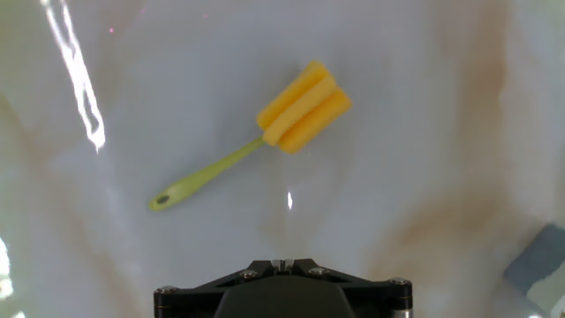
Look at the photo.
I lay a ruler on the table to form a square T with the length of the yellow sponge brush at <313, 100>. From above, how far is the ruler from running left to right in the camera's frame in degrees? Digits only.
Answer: 51
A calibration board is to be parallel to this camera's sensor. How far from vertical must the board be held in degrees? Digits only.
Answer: 81
